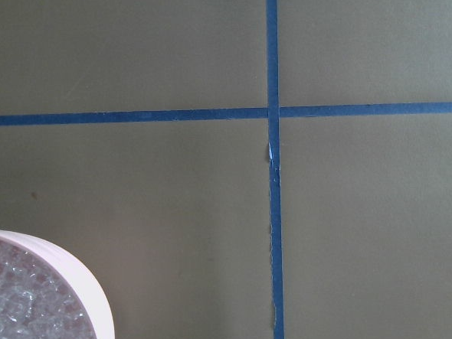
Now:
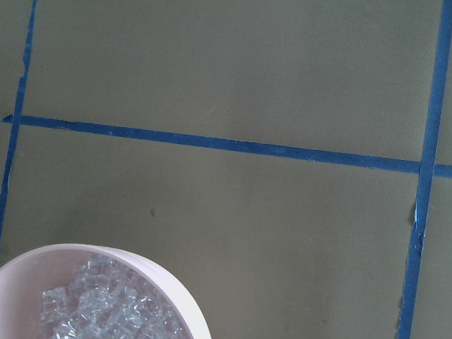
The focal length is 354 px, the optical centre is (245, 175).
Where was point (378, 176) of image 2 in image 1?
[235, 125]
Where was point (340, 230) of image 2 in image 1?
[211, 178]
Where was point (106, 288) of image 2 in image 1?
out of view
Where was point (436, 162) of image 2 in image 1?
[280, 106]
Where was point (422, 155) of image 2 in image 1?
[268, 101]
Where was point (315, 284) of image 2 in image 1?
[197, 229]
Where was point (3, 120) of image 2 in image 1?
out of view
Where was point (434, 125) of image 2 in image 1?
[274, 73]
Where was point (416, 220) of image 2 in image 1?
[271, 158]
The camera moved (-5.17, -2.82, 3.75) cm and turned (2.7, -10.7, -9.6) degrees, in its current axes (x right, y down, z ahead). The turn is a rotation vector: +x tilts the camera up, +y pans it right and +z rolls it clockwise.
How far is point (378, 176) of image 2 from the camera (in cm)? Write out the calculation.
Match in image 1: (235, 125)
Lens distortion: small
Corrected for the turn = (235, 125) rotated by (-2.7, 10.7, 9.6) degrees = (308, 146)
Shift in x = 308 − 378 = -70 px
Pixels from centre = 308 − 245 = 63 px
Depth = (focal length × move right − pixels from centre × move ahead) ÷ shift = (354 × (-5.17) − 63 × 3.75) ÷ (-70) = (-1830.18 − 236.25) ÷ (-70) = -2066.43 ÷ (-70) = 29.5 cm
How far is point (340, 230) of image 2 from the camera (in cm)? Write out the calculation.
Match in image 1: (211, 178)
Lens distortion: small
Corrected for the turn = (211, 178) rotated by (-2.7, 10.7, 9.6) degrees = (276, 194)
Shift in x = 276 − 340 = -64 px
Pixels from centre = 276 − 245 = 31 px
Depth = (focal length × move right − pixels from centre × move ahead) ÷ shift = (354 × (-5.17) − 31 × 3.75) ÷ (-64) = (-1830.18 − 116.25) ÷ (-64) = -1946.43 ÷ (-64) = 30.4 cm
